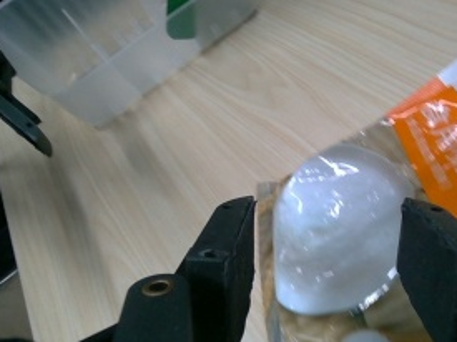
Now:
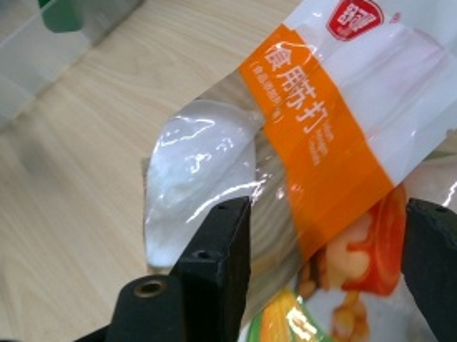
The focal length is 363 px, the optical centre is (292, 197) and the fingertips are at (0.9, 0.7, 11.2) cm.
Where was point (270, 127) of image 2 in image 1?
[433, 190]
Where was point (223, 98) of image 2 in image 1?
[371, 146]
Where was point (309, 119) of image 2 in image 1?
out of view
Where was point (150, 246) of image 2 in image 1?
[282, 287]
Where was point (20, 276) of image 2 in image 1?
[125, 278]
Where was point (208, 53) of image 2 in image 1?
[325, 81]
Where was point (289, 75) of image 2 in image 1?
[446, 134]
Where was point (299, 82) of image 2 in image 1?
out of view
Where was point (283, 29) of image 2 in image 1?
[438, 83]
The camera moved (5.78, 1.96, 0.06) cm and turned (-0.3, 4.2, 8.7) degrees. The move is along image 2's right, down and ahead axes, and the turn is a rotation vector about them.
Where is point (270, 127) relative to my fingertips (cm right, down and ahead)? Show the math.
Same point in image 1: (433, 190)
Lens distortion: small
With the camera's turn undone = (433, 190) rotated by (0.3, -4.2, -8.7) degrees = (401, 170)
Parallax in x = 401 − 270 = 131 px
Pixels from centre = 401 − 292 = 109 px
Depth = (focal length × move right − pixels from centre × move ahead) ÷ parallax = (363 × 5.78 − 109 × 0.06) ÷ 131 = (2098.14 − 6.54) ÷ 131 = 2091.6 ÷ 131 = 16.0 cm
Right of the camera = (x − centre x) × depth ÷ focal length = (270 − 292) × 16.0 ÷ 363 = -1.0 cm
Down from the camera = (y − centre y) × depth ÷ focal length = (127 − 197) × 16.0 ÷ 363 = -3.1 cm
From the fingertips = (right, down, depth) − fingertips = (-1.0, -3.1, 16.0) − (0.9, 0.7, 11.2) = (-1.9, -3.8, 4.8) cm
Between the fingers? no
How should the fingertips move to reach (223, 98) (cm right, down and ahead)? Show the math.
Same point in image 1: (371, 146)
Lens distortion: small
With the camera's turn undone = (371, 146) rotated by (0.3, -4.2, -8.7) degrees = (335, 135)
Parallax in x = 335 − 223 = 112 px
Pixels from centre = 335 − 292 = 43 px
Depth = (focal length × move right − pixels from centre × move ahead) ÷ parallax = (363 × 5.78 − 43 × 0.06) ÷ 112 = (2098.14 − 2.58) ÷ 112 = 2095.56 ÷ 112 = 18.7 cm
Right of the camera = (x − centre x) × depth ÷ focal length = (223 − 292) × 18.7 ÷ 363 = -3.6 cm
Down from the camera = (y − centre y) × depth ÷ focal length = (98 − 197) × 18.7 ÷ 363 = -5.1 cm
From the fingertips = (right, down, depth) − fingertips = (-3.6, -5.1, 18.7) − (0.9, 0.7, 11.2) = (-4.5, -5.8, 7.5) cm
Between the fingers? no
